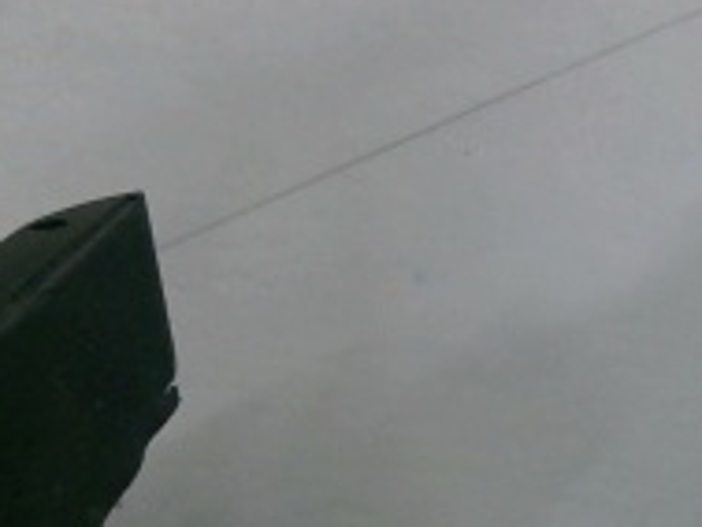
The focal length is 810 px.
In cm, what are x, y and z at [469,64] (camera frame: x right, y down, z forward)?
(2.3, -3.7, 15.2)

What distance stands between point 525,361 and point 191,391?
52mm

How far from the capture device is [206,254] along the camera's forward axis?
13.8 cm

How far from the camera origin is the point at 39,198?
14.4cm

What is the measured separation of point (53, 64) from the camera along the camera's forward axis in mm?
155

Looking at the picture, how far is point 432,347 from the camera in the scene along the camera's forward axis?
0.130m

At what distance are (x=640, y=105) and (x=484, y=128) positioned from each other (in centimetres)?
3.0

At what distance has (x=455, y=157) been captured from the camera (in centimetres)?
14.4

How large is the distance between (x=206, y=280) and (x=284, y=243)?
0.014 m

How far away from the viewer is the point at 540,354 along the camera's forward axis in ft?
0.420

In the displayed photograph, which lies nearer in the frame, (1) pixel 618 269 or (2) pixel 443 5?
(1) pixel 618 269

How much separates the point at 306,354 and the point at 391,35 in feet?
0.210

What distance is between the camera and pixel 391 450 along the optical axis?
0.123m

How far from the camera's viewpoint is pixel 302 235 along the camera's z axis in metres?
0.139

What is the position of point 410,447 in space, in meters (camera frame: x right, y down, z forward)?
(0.009, 0.028, 0.123)

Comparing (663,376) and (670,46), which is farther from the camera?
(670,46)

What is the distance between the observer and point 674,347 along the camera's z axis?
12.7cm

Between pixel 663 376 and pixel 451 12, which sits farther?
pixel 451 12

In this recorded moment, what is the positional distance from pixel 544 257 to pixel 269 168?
5.0 centimetres

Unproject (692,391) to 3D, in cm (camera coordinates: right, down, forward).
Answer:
(5.6, 2.1, 12.4)
